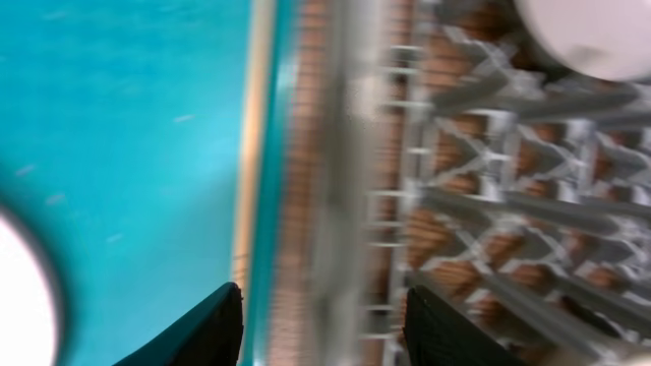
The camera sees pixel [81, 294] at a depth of 20 cm.
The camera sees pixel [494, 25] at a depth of 20 cm.
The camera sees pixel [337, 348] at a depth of 21 cm.
